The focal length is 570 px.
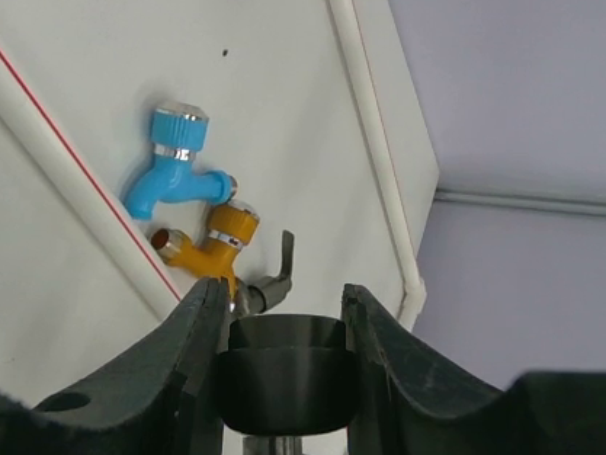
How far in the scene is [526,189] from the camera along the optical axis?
3.393 ft

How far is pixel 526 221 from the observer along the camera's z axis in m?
1.049

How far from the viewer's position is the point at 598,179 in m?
0.944

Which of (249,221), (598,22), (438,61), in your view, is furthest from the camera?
(438,61)

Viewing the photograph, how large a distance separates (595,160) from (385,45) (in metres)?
0.403

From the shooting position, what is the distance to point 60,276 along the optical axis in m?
0.352

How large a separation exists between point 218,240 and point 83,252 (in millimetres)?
121

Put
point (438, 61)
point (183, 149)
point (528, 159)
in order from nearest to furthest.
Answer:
point (183, 149) → point (438, 61) → point (528, 159)

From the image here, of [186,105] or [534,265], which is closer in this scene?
[186,105]

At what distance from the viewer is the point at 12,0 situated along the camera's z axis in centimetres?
30.2

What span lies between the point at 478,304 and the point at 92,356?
2.510ft

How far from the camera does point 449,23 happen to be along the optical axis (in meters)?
0.774

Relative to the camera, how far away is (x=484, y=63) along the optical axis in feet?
2.669

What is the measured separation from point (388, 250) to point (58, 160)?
62.3 cm

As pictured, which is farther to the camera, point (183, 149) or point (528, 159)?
point (528, 159)

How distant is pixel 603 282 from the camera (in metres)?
0.943

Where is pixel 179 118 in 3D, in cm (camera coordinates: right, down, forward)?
(-8.4, -7.4, 38.6)

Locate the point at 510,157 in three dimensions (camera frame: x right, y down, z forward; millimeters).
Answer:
(354, -119, 974)

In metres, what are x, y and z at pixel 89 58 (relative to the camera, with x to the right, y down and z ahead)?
(-0.133, -0.105, 0.352)

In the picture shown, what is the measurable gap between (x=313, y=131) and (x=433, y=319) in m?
0.519

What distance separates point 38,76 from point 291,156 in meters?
0.299

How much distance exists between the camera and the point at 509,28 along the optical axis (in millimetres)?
747

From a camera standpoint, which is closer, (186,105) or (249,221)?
(186,105)
